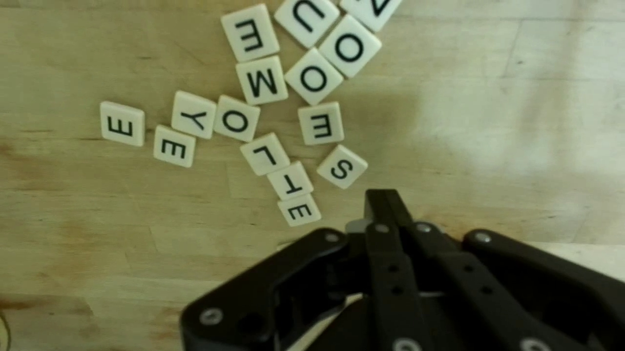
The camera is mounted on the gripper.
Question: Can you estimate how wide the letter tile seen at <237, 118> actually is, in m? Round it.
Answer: 0.02 metres

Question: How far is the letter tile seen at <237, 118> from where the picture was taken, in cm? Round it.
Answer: 16 centimetres

